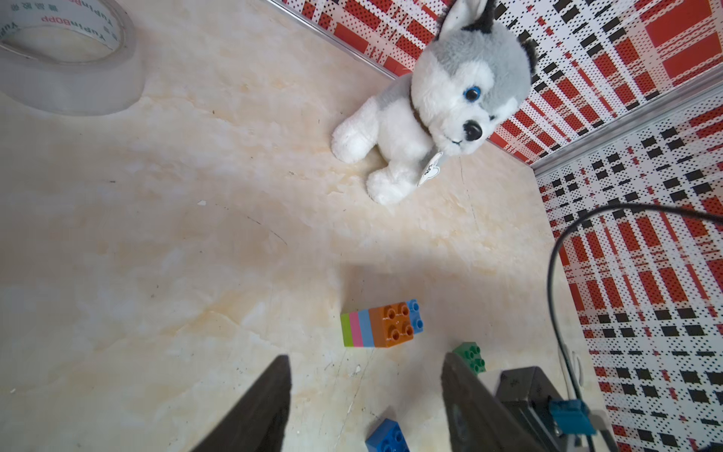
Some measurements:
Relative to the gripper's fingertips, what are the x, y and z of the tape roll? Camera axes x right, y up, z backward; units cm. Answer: (-20.9, 15.0, -10.4)
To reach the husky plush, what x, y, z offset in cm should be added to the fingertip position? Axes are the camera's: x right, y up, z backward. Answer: (7.4, 15.6, -15.6)
